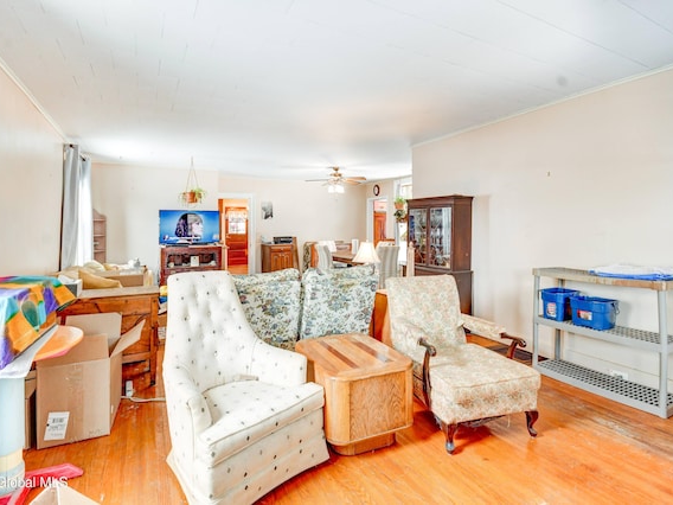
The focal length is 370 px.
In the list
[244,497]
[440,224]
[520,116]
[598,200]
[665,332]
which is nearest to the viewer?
[244,497]

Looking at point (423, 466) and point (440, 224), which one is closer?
point (423, 466)

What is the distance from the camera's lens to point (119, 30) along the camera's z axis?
222cm

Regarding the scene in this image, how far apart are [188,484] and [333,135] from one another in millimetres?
3998

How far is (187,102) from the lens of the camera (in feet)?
11.4

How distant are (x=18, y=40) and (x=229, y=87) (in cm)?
138

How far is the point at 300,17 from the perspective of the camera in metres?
2.11

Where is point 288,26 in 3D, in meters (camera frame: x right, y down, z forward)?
(-0.29, -1.35, 2.21)

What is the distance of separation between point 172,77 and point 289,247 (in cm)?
568

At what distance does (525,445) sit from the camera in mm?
2291

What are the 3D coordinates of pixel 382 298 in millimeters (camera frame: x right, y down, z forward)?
(391, 394, 3215)

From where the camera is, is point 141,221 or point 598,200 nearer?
point 598,200

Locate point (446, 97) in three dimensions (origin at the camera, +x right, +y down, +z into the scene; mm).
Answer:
(1002, -1418, 3432)

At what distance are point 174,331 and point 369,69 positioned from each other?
2.28 meters

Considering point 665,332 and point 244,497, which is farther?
point 665,332

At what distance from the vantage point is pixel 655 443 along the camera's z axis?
2.30 m

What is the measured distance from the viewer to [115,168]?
674 centimetres

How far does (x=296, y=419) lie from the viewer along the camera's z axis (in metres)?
1.91

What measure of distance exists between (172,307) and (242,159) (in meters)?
4.56

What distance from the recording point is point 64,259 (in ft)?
14.3

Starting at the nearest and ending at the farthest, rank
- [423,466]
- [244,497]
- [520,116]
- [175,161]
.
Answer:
[244,497] < [423,466] < [520,116] < [175,161]

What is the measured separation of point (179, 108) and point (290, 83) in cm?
133

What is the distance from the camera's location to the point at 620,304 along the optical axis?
3177 mm
